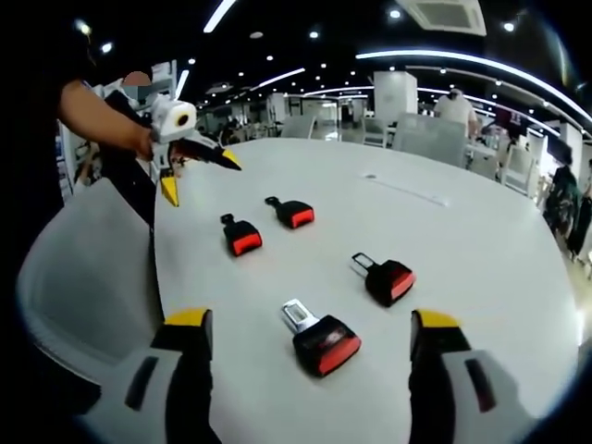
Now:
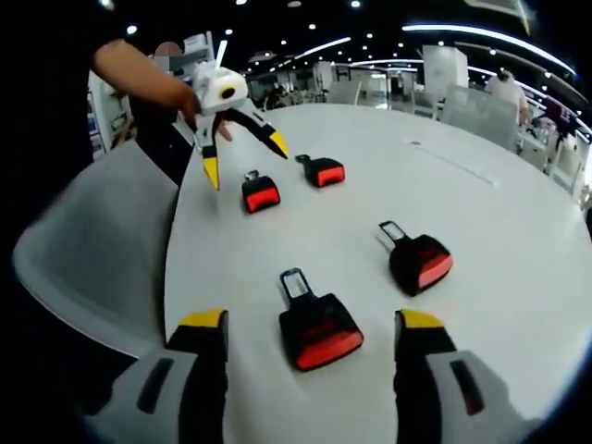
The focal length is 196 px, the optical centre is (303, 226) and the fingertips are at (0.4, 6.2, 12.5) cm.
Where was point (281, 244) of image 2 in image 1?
[271, 281]
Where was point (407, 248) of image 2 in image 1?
[377, 272]
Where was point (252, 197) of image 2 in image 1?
[237, 242]
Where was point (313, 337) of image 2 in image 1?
[325, 348]
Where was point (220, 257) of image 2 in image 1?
[219, 298]
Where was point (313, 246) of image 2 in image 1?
[300, 280]
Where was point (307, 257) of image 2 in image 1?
[298, 290]
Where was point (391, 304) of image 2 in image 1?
[373, 316]
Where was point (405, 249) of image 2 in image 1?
[376, 273]
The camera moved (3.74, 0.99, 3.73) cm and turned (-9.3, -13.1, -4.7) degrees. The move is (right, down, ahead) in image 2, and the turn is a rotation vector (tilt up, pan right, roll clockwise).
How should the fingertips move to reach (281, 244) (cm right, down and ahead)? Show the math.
Match in image 1: (271, 281)
Lens distortion: small
Corrected for the turn = (271, 281) rotated by (9.3, 13.1, 4.7) degrees = (314, 246)
Disparity in x = 314 - 281 = 33 px
Pixels from centre = 314 - 303 = 11 px
Depth = (focal length · move right - pixels from centre · move ahead) / disparity = (196 · 3.74 - 11 · 3.73) / 33 = (733.04 - 41.03) / 33 = 692.01 / 33 = 21.0 cm
Right of the camera = (x - centre x) · depth / focal length = (281 - 303) · 21.0 / 196 = -2.4 cm
Down from the camera = (y - centre y) · depth / focal length = (244 - 226) · 21.0 / 196 = 1.9 cm
Offset = (right, down, depth) - fingertips = (-2.4, 1.9, 21.0) - (0.4, 6.2, 12.5) = (-2.8, -4.3, 8.5) cm
Is that point where the fingertips would close? no
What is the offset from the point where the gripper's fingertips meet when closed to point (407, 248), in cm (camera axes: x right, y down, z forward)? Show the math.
Match in image 1: (377, 272)
Lens distortion: too large to triangulate
Depth ≈ 15.1 cm
Right of the camera ≈ 9.0 cm
Down from the camera ≈ 1.9 cm
Offset = (right, down, depth) - fingertips = (9.0, 1.9, 15.1) - (0.4, 6.2, 12.5) = (8.6, -4.3, 2.6) cm
Is that point where the fingertips would close? no
